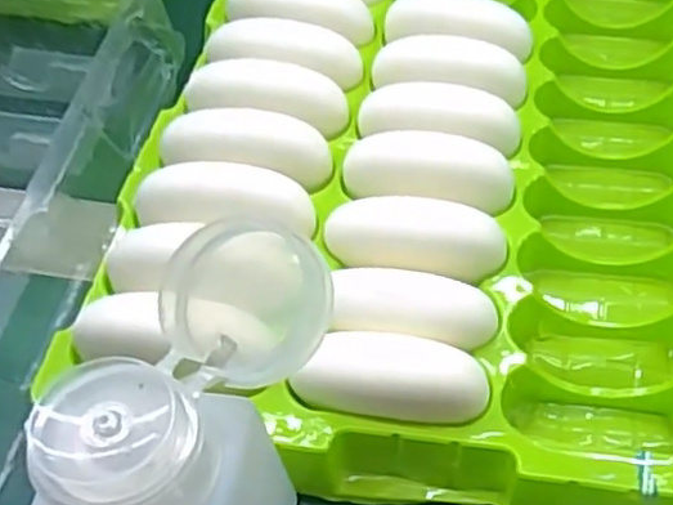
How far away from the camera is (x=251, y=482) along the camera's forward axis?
223mm

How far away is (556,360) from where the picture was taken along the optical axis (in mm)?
300

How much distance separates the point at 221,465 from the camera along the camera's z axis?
212mm

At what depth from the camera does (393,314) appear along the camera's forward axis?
284 millimetres

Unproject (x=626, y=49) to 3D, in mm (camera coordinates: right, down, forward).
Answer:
(150, -105, 413)

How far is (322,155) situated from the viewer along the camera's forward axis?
0.341 meters

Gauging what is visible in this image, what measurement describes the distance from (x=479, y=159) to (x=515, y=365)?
0.090 meters

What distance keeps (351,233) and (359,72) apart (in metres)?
0.096

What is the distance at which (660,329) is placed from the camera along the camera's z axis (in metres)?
0.306

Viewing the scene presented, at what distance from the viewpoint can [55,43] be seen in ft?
1.444

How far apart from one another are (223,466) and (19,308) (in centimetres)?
17.4

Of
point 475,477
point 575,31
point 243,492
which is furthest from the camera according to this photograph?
point 575,31

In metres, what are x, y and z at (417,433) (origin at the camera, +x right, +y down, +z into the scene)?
(0.028, 0.061, 0.271)

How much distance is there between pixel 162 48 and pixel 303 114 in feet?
0.304

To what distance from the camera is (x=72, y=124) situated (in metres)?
0.366

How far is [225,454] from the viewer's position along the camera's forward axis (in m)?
0.214

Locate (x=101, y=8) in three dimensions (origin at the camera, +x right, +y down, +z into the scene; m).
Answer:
(-0.108, -0.114, 0.422)

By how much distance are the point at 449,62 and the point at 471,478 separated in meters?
0.187

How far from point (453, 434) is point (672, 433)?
0.084 metres

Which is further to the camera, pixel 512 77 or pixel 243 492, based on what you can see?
pixel 512 77

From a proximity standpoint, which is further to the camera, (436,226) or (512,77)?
(512,77)

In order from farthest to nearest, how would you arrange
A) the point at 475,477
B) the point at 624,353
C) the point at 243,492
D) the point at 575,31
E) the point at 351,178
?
the point at 575,31
the point at 351,178
the point at 624,353
the point at 475,477
the point at 243,492

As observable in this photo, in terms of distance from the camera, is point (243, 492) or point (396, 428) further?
point (396, 428)
